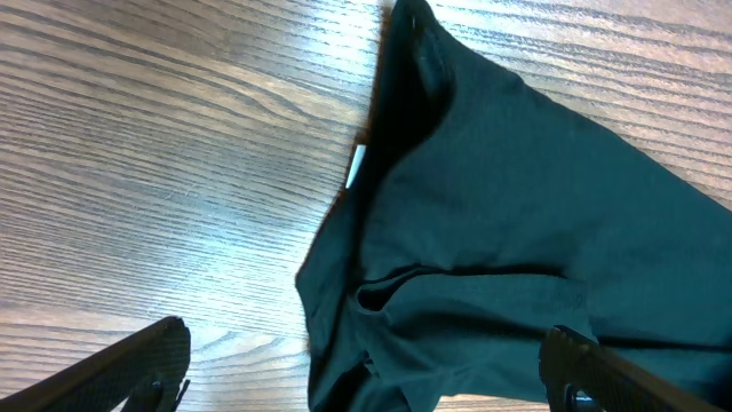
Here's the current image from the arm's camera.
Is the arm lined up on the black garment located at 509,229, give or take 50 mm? No.
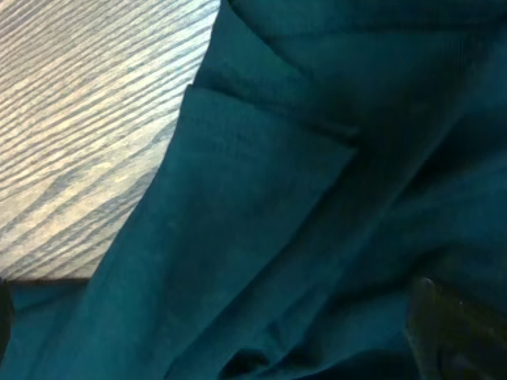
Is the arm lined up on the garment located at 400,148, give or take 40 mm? No.
